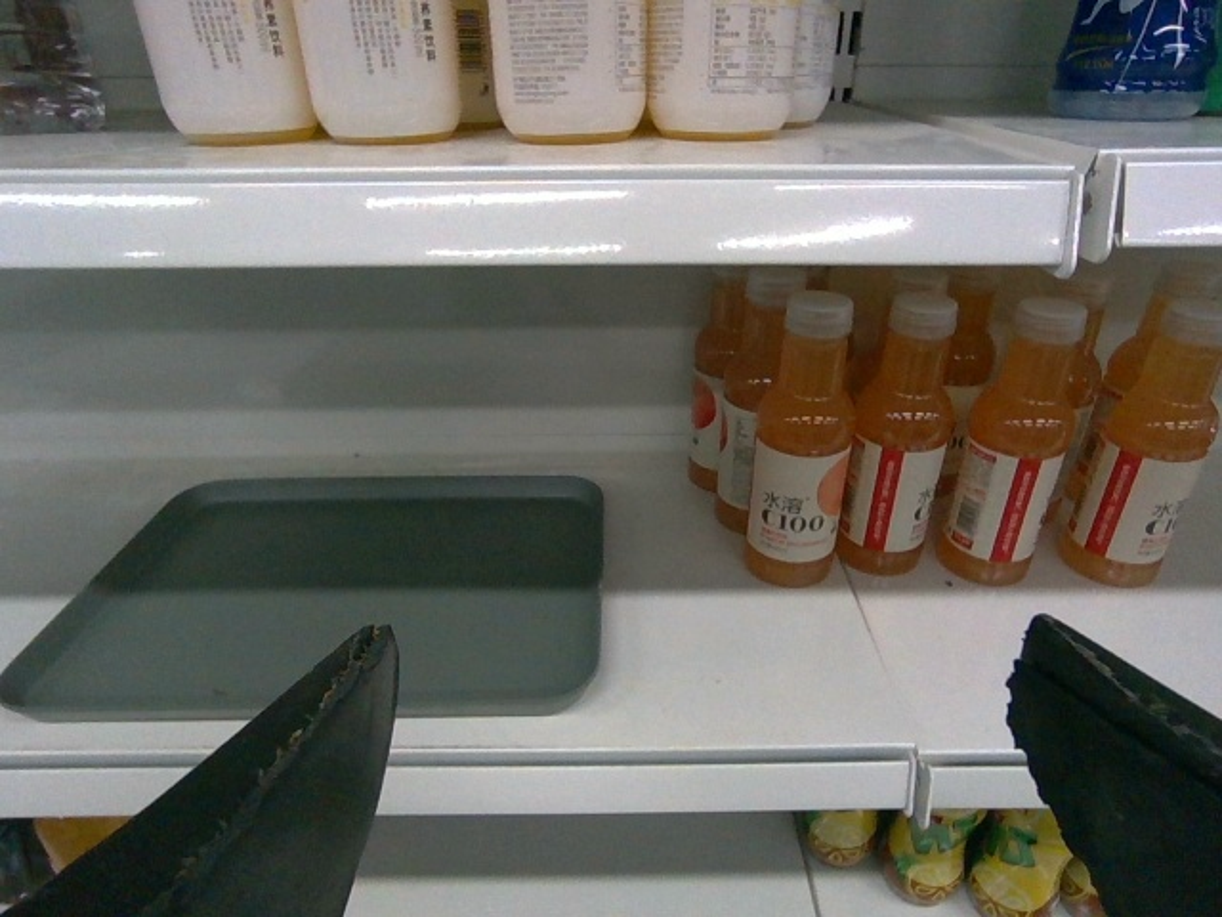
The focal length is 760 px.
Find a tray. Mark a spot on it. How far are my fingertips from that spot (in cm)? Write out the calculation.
Where the fingertips would meet: pixel (693, 644), depth ≈ 10.1 cm
Tray: pixel (188, 597), depth ≈ 51.8 cm
Forward = object depth − fingertip depth = 51.8 − 10.1 = 41.7 cm
Right of the fingertips ≈ -30.9 cm
Down from the fingertips ≈ 6.3 cm
Distance = √(forward² + right² + down²) = √(41.7² + (-30.9)² + 6.3²) = 52.3 cm
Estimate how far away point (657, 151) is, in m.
0.293
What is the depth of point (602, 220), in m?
0.261
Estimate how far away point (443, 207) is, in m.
0.257
